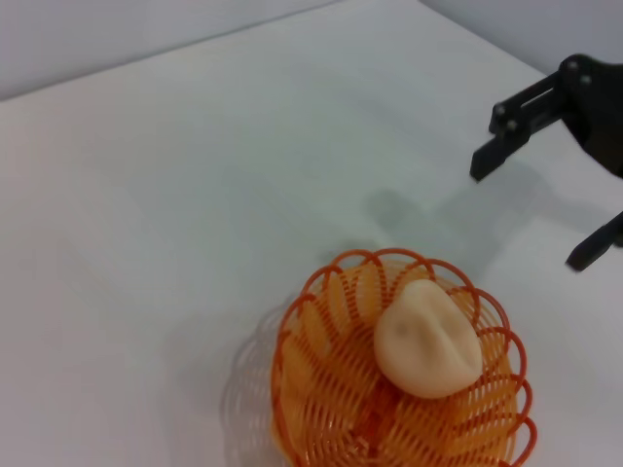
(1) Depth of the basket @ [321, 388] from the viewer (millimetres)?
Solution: around 324 mm
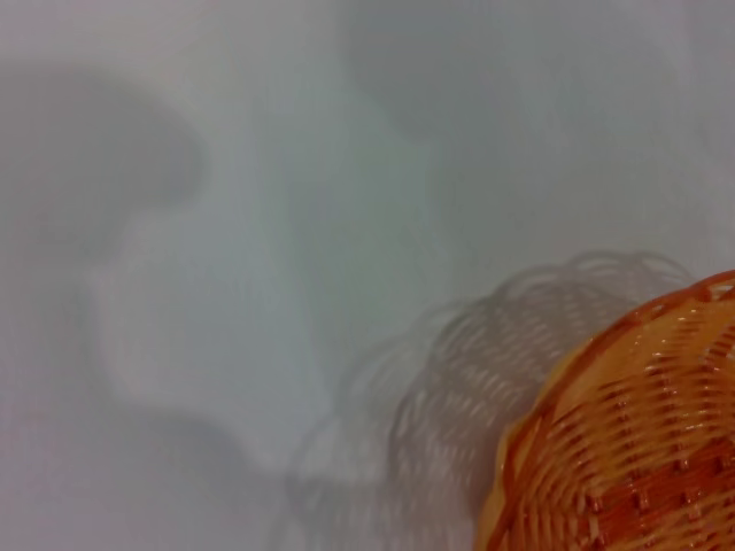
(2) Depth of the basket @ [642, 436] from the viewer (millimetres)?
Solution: around 232 mm
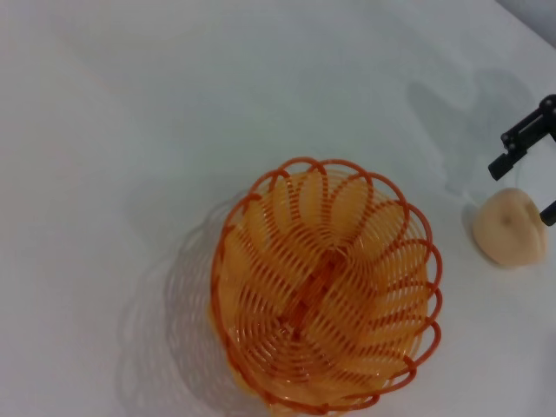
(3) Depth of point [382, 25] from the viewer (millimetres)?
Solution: around 590 mm
